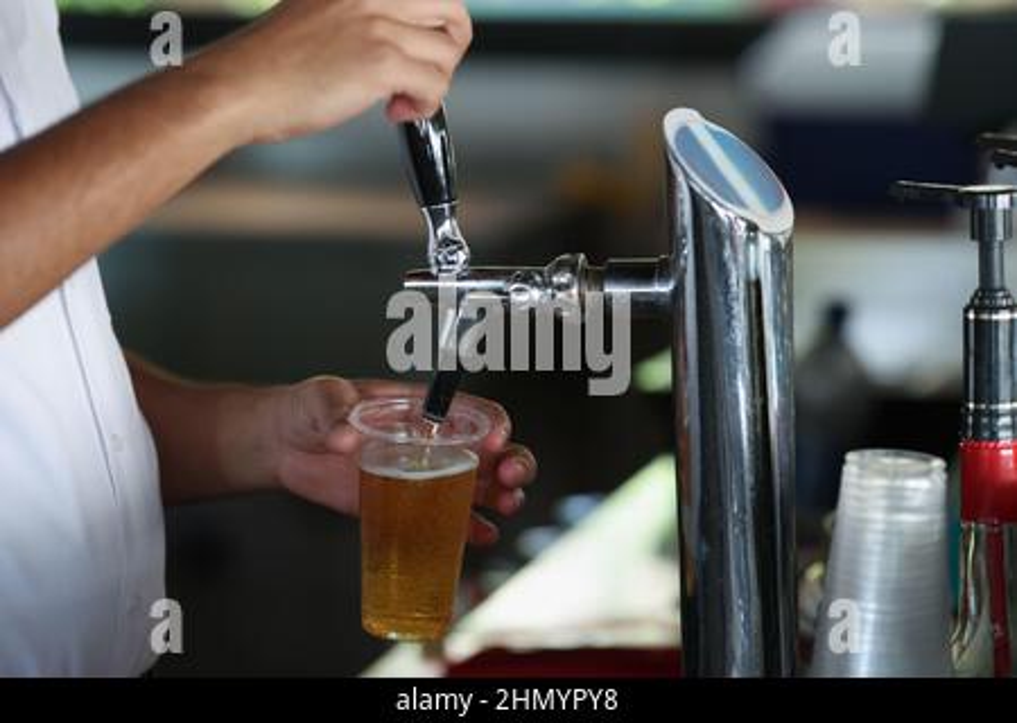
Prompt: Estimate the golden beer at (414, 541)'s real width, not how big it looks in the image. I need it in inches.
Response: 3

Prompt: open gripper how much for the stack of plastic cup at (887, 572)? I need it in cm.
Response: 8

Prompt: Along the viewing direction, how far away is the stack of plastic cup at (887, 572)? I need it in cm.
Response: 202

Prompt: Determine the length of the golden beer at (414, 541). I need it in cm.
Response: 13

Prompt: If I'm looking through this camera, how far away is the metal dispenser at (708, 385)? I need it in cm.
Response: 199

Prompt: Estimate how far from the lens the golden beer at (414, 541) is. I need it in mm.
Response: 2051

